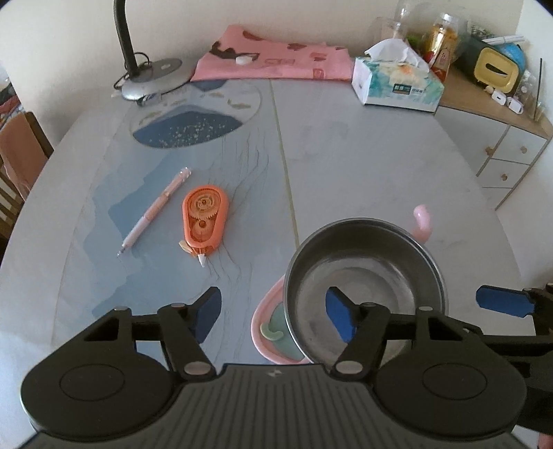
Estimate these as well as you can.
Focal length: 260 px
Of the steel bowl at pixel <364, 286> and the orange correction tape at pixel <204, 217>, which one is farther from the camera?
The orange correction tape.
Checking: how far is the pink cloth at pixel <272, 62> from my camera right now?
50.1 cm.
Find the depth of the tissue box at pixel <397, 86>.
37.1 cm.
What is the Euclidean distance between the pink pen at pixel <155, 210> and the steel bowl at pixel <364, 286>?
24.4 cm.
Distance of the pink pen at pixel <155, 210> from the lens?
28.8 cm.
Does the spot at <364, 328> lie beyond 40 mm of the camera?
Yes.
